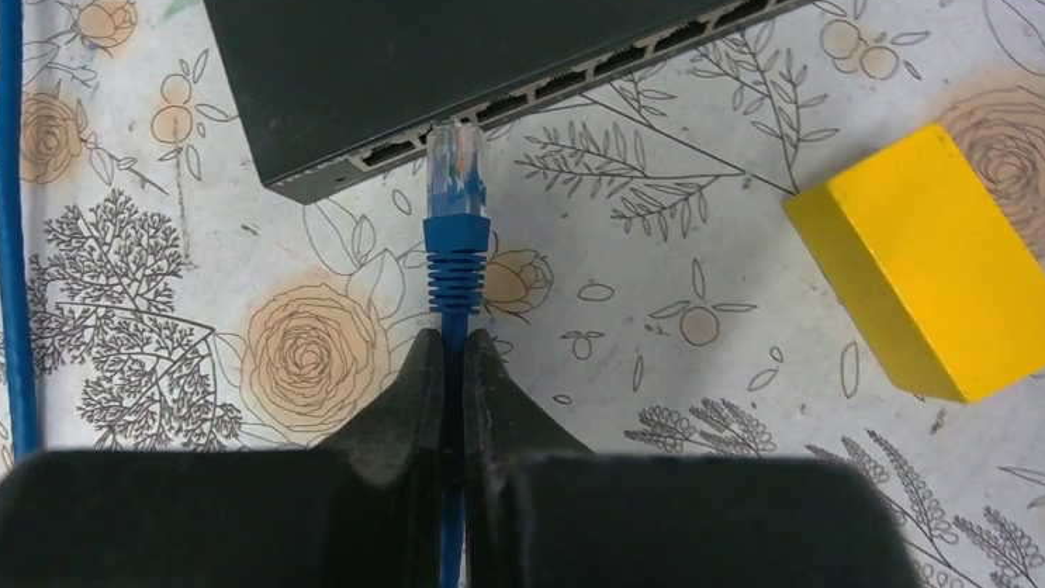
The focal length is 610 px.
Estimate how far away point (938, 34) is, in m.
0.142
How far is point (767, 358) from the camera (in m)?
0.143
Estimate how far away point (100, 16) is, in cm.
17.7
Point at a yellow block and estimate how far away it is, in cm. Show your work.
Pixel: (935, 275)
Endpoints: (864, 160), (1005, 385)
Size in pixels = sqrt((1005 - 864)^2 + (385 - 160)^2) = 266 px
Actual size: about 4.9 cm
Distance from the camera = focal length * actual size / size in pixels = 610 * 4.9 / 266 = 11.2 cm
